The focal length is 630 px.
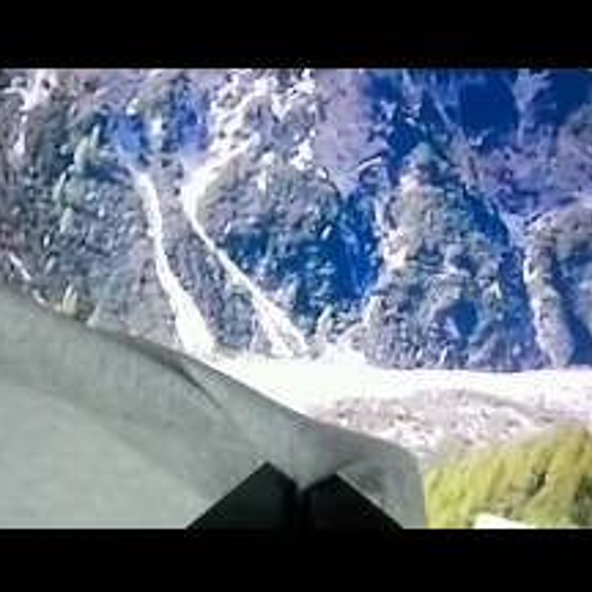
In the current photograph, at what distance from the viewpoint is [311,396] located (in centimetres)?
31.2

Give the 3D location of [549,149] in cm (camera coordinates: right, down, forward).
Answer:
(12.0, -6.9, 31.3)

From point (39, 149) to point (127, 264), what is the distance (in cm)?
6.8

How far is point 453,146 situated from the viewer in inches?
12.32

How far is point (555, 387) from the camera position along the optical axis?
0.322m

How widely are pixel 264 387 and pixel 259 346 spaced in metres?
0.021

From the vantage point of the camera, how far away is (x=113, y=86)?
0.300 metres

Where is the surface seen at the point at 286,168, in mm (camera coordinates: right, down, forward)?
(-5, -61, 308)

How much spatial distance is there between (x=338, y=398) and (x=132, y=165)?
0.152 metres

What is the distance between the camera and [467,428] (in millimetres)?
320

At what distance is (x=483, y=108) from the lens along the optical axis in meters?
0.312

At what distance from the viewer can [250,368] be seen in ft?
1.013

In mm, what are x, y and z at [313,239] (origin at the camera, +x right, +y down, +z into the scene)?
(9, -27, 310)

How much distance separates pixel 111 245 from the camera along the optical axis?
302 mm

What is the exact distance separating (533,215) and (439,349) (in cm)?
7.8

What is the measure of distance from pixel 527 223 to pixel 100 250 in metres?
0.208

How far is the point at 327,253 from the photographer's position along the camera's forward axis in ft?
1.018

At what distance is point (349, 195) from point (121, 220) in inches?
4.37
